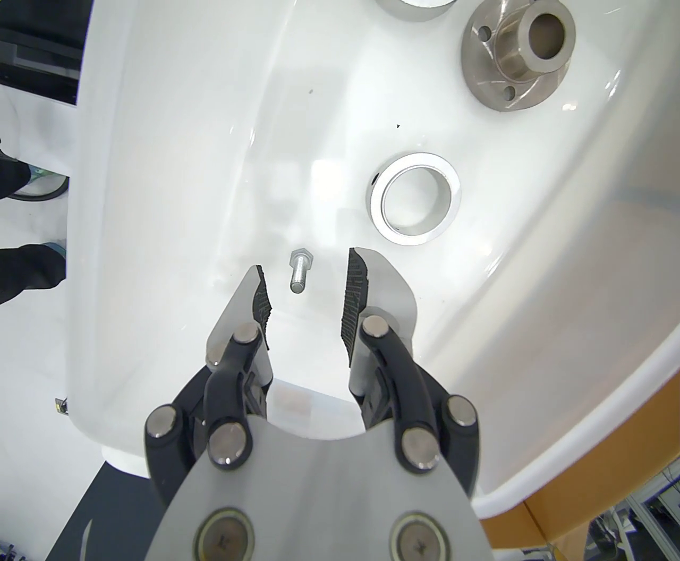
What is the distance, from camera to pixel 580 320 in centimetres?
12.2

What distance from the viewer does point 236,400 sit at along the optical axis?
2.62 inches

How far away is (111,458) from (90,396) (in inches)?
10.85

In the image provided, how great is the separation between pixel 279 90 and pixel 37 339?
1.628 metres

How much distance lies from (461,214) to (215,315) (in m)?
0.175

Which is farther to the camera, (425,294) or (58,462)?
(58,462)

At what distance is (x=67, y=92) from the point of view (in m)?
0.401

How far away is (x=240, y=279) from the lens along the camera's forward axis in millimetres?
170

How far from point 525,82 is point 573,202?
83 mm

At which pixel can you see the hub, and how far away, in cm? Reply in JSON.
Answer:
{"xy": [517, 58], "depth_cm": 9.9}

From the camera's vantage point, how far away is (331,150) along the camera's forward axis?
0.448ft

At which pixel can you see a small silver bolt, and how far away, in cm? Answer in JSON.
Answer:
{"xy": [300, 269], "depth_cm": 15.0}

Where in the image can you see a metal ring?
(416,198)

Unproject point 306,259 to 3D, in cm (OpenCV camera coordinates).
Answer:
(-1.2, -0.8, 15.8)

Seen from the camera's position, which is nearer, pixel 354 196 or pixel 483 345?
pixel 354 196

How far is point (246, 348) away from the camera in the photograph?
8.2 cm

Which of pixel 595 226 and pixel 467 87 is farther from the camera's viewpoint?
pixel 595 226

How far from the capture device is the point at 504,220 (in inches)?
5.97

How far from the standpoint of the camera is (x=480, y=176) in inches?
5.55

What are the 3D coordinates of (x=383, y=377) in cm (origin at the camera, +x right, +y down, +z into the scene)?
(1.7, 3.0, 7.3)

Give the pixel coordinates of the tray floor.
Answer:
[186,159]
